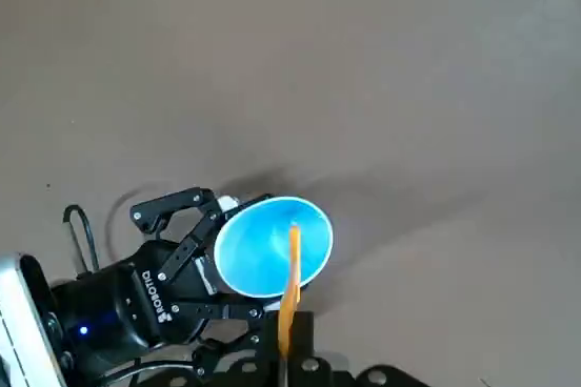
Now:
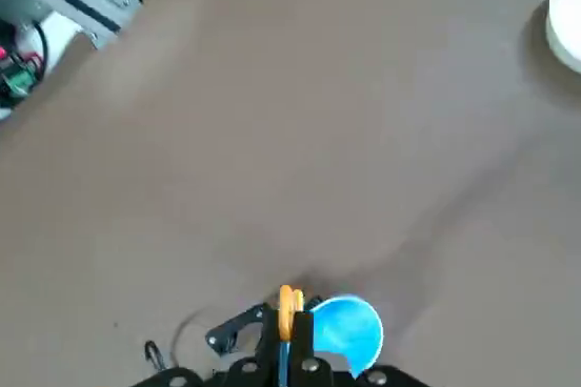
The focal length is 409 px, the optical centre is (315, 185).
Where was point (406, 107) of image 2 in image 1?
[431, 5]
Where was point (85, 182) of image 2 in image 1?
[40, 13]
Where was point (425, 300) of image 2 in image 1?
[391, 234]
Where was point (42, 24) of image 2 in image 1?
out of view
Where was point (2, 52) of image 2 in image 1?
out of view
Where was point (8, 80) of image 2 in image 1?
out of view
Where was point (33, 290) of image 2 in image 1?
out of view
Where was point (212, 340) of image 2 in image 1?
[136, 215]
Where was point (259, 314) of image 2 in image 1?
[196, 199]
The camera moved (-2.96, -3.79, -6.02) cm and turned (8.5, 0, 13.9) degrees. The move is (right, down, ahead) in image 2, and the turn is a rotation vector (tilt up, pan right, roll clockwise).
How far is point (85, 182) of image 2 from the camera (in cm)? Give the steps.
Match in image 1: (40, 13)
Lens distortion: small
Corrected for the turn = (40, 13) rotated by (-8.5, 0, -13.9) degrees = (25, 147)
Parallax in x = 25 − 85 = -60 px
Pixels from centre = 25 − 315 = -290 px
Depth = (focal length × move right − pixels from centre × move ahead) ÷ parallax = (409 × (-2.96) − (-290) × (-6.02)) ÷ (-60) = (-1210.64 − 1745.8) ÷ (-60) = -2956.44 ÷ (-60) = 49.3 cm
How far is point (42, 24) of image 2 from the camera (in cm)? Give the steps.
Match in image 1: out of view, so can't triangulate
Estimated depth ≈ 51.1 cm
